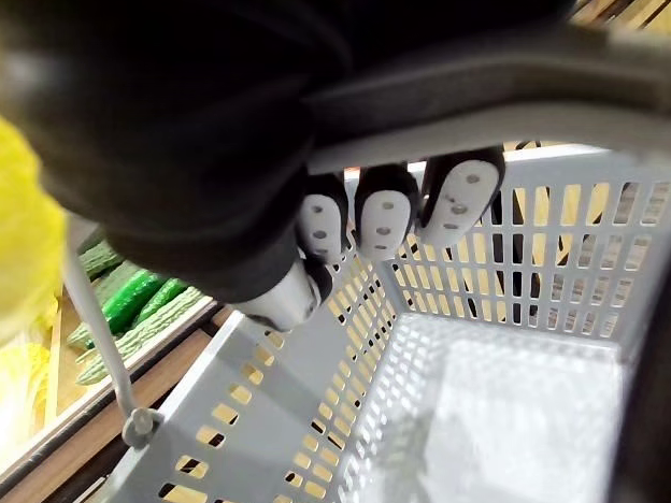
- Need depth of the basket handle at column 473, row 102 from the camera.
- ~5.9 centimetres.
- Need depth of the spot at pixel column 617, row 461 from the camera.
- ~22.3 centimetres.
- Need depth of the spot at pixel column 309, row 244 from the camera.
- ~10.7 centimetres.
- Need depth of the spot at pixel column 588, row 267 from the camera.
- ~23.6 centimetres.
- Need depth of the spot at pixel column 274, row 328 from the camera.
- ~11.0 centimetres.
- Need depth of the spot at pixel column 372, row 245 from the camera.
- ~11.2 centimetres.
